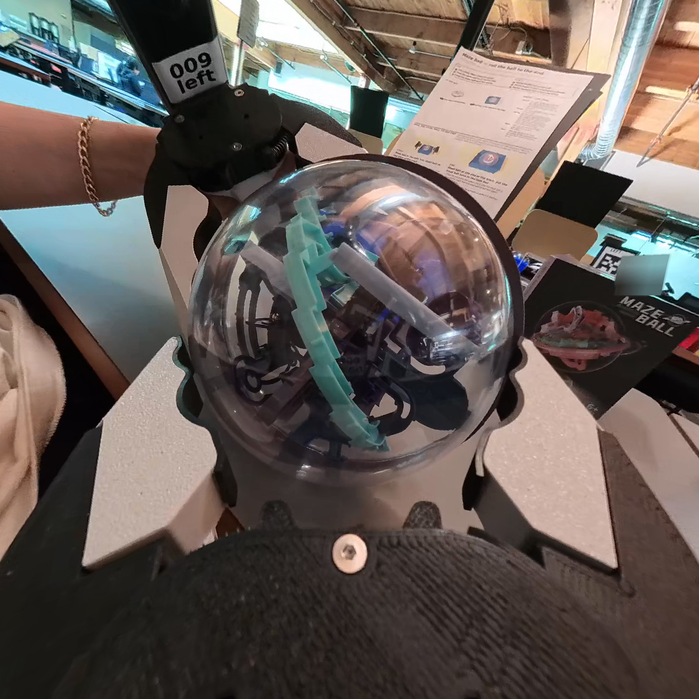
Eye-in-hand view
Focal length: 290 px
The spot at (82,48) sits 4079mm from the camera.
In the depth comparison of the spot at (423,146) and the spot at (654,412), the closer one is the spot at (654,412).
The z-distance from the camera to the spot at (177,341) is 113mm.
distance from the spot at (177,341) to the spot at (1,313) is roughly 257mm
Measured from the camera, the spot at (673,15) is 2713mm away.
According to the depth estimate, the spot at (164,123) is 180mm from the camera.
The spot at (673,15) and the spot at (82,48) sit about 6934mm from each other.
